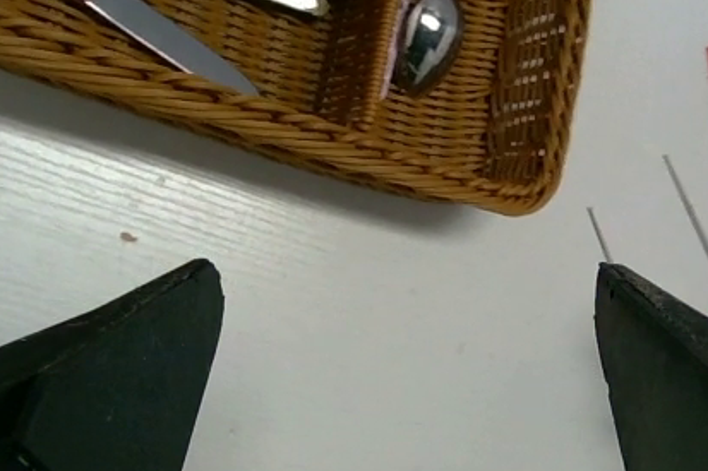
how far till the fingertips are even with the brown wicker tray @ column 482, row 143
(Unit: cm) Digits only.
20.5
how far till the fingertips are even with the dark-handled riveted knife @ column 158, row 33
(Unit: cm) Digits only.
16.6
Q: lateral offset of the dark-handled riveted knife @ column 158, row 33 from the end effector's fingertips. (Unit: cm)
11.7 left
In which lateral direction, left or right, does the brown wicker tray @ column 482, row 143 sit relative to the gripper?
right
